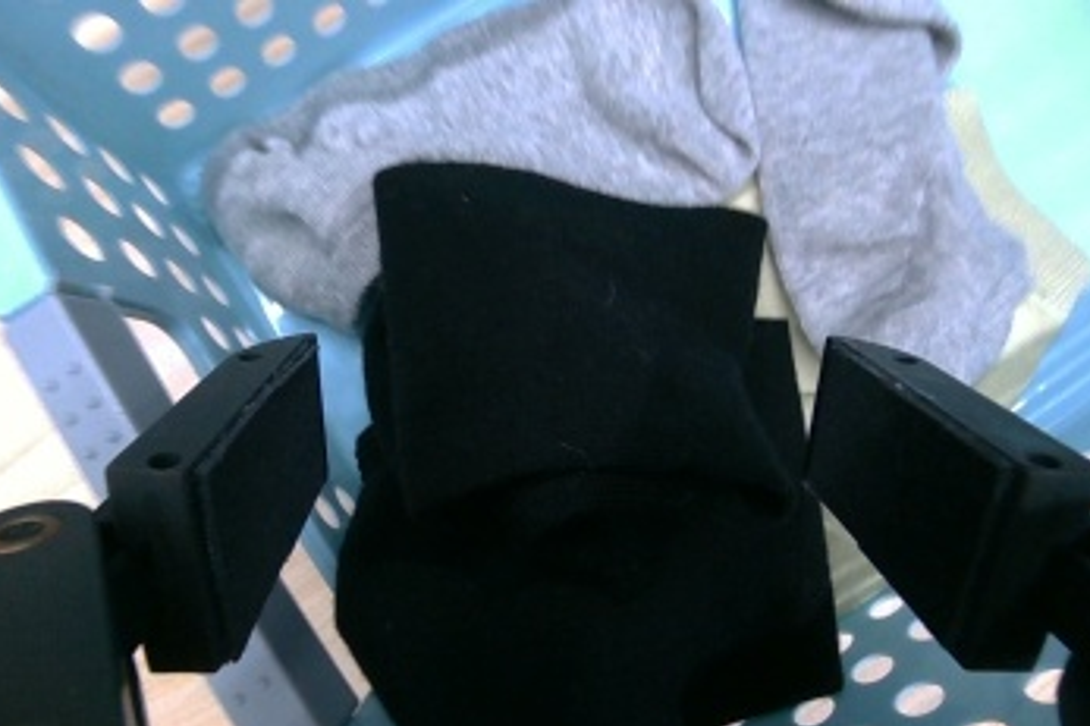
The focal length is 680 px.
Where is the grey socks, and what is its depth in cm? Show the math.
Location: (739, 149)
Opposite edges: (247, 131), (973, 193)
Apparent size = sqrt((973 - 247)**2 + (193 - 131)**2) = 729 px
Physical size ~ 18.2 cm
Depth = focal length * physical size / apparent size = 680 * 18.2 / 729 = 17.0 cm
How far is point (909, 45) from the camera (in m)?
0.178
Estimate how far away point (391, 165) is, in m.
0.166
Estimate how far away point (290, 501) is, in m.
0.092
